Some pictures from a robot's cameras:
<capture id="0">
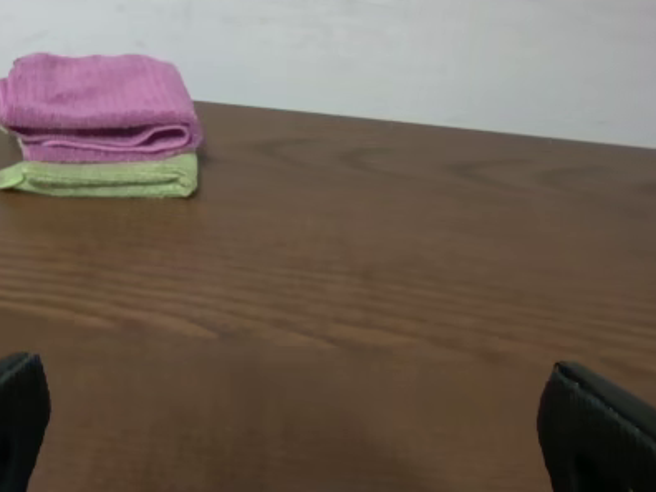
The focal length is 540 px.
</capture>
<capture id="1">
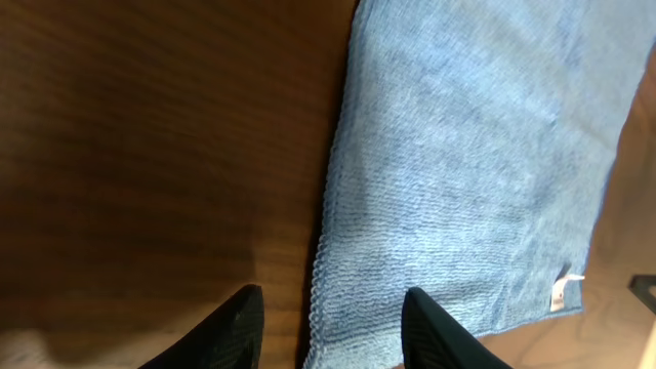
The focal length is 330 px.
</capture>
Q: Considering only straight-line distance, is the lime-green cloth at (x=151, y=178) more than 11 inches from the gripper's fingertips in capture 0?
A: Yes.
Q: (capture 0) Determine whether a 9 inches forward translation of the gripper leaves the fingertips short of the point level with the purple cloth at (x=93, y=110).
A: Yes.
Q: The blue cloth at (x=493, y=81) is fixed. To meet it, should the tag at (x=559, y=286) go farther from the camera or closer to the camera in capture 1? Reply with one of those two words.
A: Closer.
